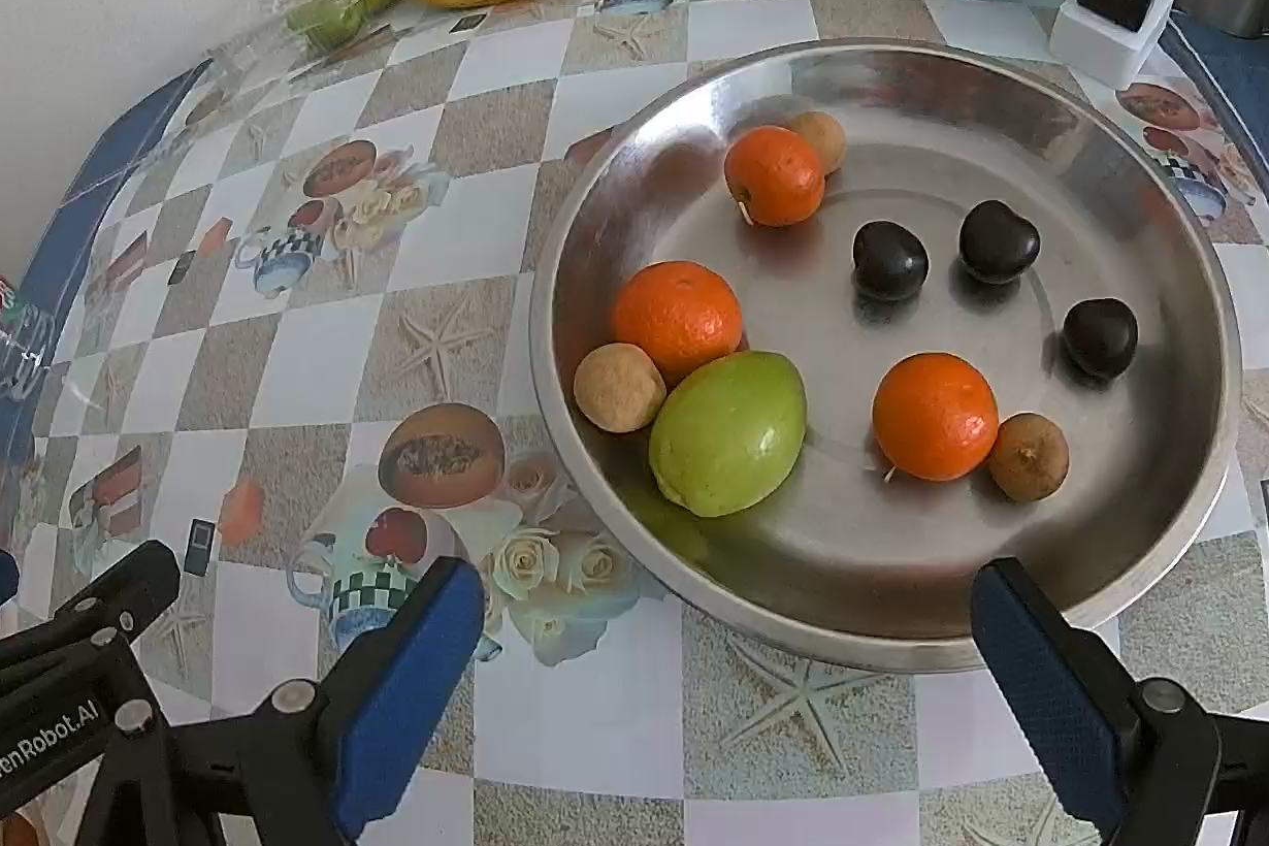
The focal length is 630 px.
Question: A tray lid slides in from the camera's right side. Which is hidden first: the small brown fruit at [819, 129] or the tan round fruit at [619, 390]?
A. the tan round fruit B. the small brown fruit
Answer: B

Question: To move the view from the small brown fruit at [819, 129] over to the tan round fruit at [619, 390], should the camera pan right or left?
A. left B. right
Answer: A

Question: If pixels are streamed from the bottom row upward, does the small brown fruit at [819, 129] arrive after the green fruit at [727, 431]?
A. no B. yes
Answer: B

